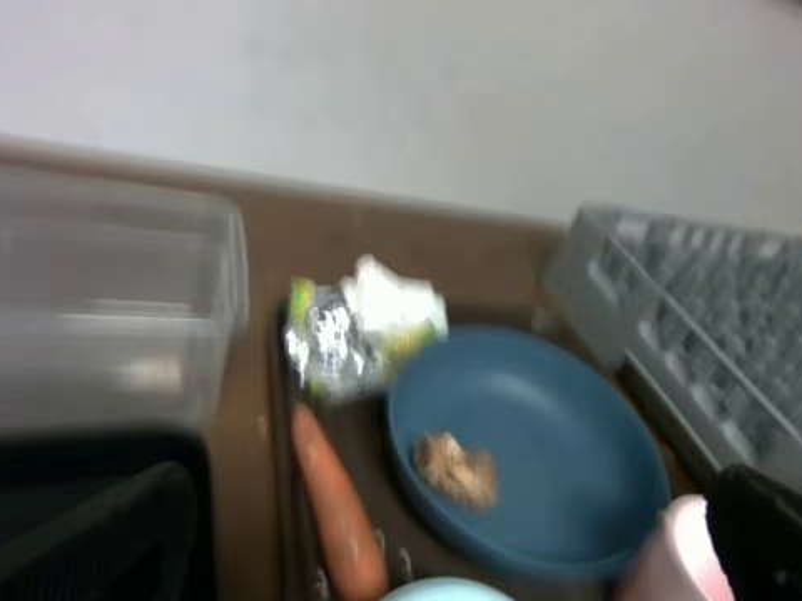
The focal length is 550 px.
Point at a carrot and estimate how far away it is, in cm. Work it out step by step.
Position in the image: (353, 558)
Edges: (315, 508), (356, 496)
Span in the image = sqrt((356 - 315)**2 + (508 - 496)**2) = 43 px
Physical span ~ 2.4 cm
Distance = focal length * physical span / span in the image = 550 * 2.4 / 43 = 30.7 cm
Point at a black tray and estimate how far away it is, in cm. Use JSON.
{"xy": [420, 558], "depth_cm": 32.0}
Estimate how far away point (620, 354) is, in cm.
52.9
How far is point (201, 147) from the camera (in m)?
0.57
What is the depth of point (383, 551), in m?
0.32
